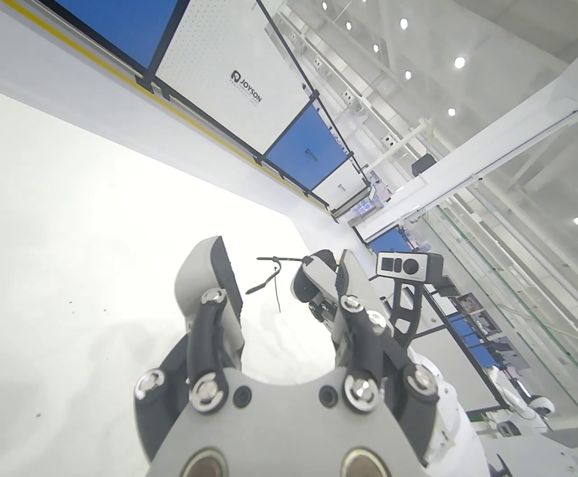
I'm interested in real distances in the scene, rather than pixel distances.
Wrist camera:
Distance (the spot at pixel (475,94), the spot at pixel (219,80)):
3.6 meters
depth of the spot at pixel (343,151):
2.5 meters
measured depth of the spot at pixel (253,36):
1.4 meters
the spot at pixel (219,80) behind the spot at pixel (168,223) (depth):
1.2 meters
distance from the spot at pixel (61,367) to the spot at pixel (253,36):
2.0 meters
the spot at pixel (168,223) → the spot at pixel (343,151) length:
2.6 meters
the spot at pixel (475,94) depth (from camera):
2.8 meters
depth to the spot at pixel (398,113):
4.2 meters
